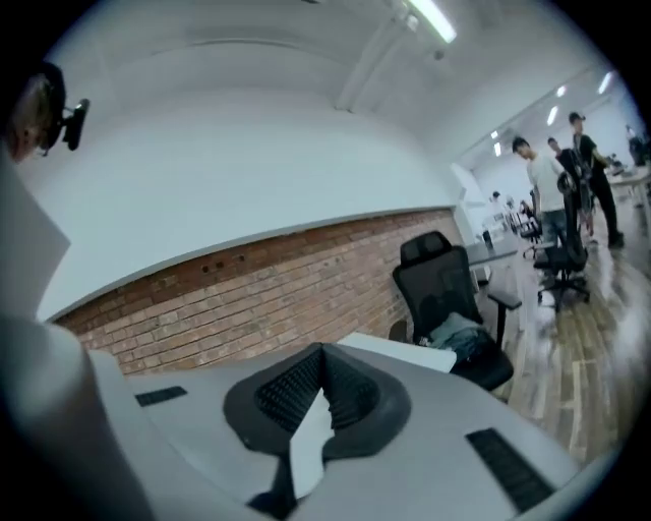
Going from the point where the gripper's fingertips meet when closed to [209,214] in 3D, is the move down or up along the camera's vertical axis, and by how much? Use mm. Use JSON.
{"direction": "up", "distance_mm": 283}

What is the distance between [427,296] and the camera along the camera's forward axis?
903 millimetres

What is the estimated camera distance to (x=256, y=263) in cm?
76.0

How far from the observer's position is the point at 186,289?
58.5 cm

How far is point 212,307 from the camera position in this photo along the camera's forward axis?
62.2cm

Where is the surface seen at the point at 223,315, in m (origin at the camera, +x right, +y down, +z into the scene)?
(-0.497, 0.248, 0.636)

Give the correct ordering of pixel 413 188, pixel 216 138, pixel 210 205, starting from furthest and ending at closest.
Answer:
pixel 413 188 → pixel 216 138 → pixel 210 205

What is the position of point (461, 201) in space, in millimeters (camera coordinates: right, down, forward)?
(2253, -1048, 1988)

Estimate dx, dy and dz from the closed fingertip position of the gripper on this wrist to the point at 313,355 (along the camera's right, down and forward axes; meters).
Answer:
(-0.002, 0.007, -0.014)

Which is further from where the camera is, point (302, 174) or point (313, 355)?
point (302, 174)

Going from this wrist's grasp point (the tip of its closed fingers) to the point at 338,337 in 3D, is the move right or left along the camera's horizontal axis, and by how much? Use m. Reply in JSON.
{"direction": "right", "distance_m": 0.072}

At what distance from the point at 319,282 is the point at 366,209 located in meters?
0.580

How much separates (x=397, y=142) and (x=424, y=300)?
1917mm

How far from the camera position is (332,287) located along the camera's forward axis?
0.900 m

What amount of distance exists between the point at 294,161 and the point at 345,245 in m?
0.634

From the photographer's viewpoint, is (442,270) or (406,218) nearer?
(442,270)

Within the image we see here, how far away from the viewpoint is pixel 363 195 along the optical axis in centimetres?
101.0

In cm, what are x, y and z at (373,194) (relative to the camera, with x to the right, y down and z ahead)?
(34.9, -51.8, 106.2)

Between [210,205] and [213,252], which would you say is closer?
[210,205]

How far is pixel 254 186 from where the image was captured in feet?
2.311

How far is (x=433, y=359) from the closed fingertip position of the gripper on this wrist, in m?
0.515

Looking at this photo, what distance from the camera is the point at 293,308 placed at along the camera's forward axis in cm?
78.2

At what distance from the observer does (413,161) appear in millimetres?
1598

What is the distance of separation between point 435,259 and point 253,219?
3.623ft

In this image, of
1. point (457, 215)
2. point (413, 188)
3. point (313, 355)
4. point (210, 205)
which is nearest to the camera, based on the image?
point (313, 355)

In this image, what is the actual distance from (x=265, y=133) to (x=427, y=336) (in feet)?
5.530

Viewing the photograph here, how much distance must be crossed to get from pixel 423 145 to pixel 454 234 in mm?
1679
